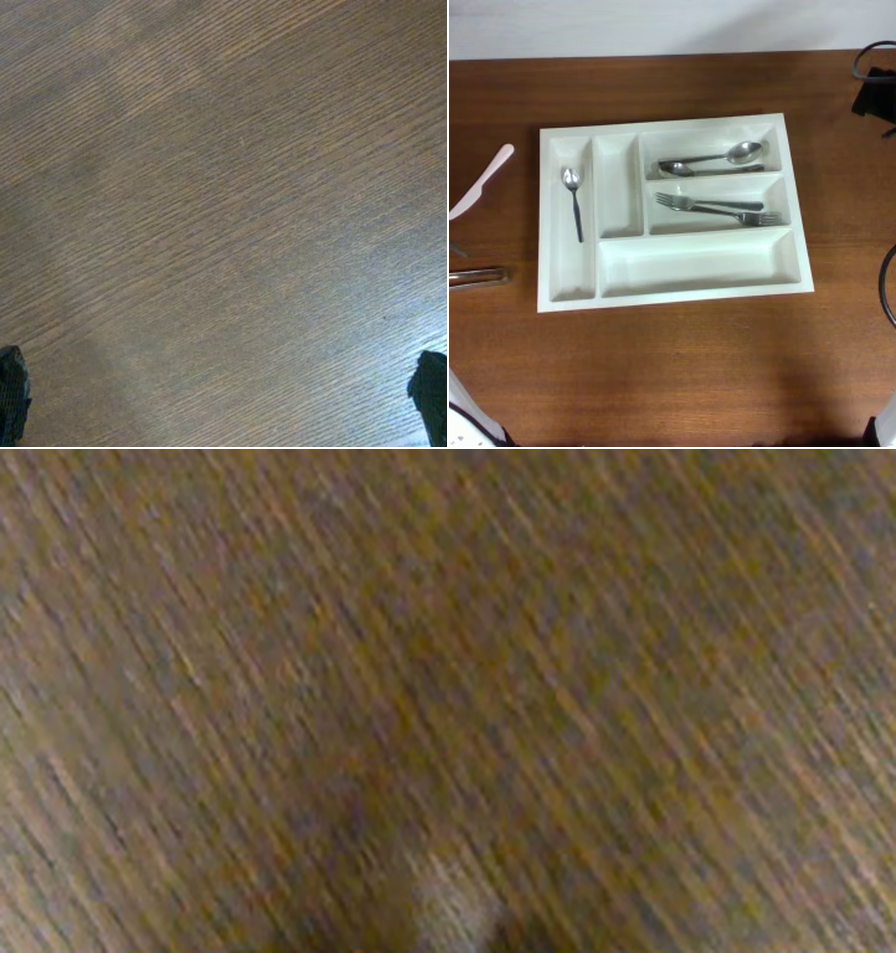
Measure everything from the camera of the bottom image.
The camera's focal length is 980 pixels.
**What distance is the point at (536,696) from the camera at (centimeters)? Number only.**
10.0

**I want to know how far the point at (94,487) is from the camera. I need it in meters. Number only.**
0.094

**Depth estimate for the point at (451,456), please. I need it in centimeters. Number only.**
9.7

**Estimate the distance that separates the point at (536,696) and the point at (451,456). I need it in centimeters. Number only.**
2.5

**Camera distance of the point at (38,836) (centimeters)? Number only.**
9.6

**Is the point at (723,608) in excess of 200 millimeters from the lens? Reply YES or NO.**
NO.

